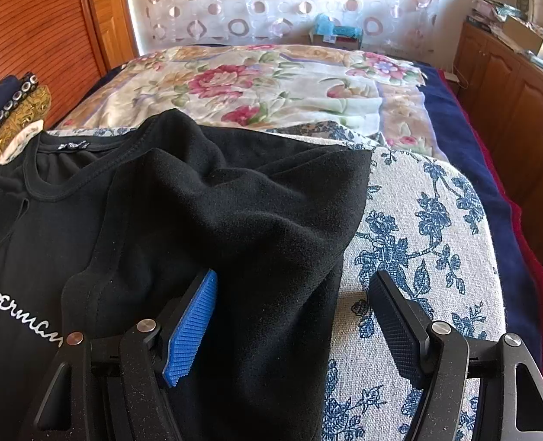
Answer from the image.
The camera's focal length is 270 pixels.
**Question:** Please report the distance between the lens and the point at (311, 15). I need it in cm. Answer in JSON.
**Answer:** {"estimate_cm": 135}

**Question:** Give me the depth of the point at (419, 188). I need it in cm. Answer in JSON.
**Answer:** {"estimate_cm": 15}

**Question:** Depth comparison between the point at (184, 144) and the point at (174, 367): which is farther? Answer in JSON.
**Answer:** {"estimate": "point at (184, 144)"}

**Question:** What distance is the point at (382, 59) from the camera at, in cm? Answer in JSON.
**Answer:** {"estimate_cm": 92}

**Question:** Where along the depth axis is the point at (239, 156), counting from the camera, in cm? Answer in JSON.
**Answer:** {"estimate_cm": 17}

